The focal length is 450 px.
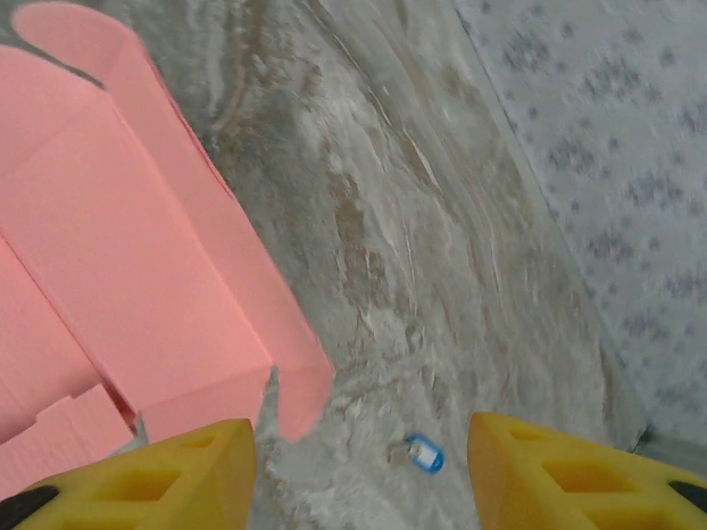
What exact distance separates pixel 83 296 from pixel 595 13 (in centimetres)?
44.3

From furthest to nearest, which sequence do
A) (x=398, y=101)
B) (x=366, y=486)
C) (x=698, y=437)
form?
1. (x=698, y=437)
2. (x=398, y=101)
3. (x=366, y=486)

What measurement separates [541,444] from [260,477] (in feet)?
0.980

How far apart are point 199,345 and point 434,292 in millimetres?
246

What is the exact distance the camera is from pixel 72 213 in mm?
211

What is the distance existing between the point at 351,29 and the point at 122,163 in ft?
0.869

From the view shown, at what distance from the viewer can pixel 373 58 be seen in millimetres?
391

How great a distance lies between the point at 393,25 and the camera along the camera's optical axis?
15.88 inches

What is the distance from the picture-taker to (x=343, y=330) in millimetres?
365

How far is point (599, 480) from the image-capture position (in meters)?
0.070

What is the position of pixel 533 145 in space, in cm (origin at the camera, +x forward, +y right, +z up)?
(48.9, 20.0, 13.3)

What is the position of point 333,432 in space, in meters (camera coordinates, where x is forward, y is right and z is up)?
(0.356, -0.016, -0.135)

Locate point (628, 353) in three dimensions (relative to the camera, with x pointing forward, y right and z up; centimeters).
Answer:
(55.9, 35.2, -11.3)

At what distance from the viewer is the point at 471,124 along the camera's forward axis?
17.50 inches

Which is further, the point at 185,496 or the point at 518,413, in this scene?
the point at 518,413

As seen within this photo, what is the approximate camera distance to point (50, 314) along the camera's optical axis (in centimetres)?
26.0

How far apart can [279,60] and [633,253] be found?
41.3 cm

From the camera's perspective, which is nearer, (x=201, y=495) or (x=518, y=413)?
(x=201, y=495)

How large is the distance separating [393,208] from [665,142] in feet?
0.829

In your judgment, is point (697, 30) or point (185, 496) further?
point (697, 30)

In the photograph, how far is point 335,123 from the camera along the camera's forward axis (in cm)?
37.0

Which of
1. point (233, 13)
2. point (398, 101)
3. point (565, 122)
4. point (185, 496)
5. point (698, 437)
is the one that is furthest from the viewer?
point (698, 437)

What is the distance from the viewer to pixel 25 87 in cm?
18.2
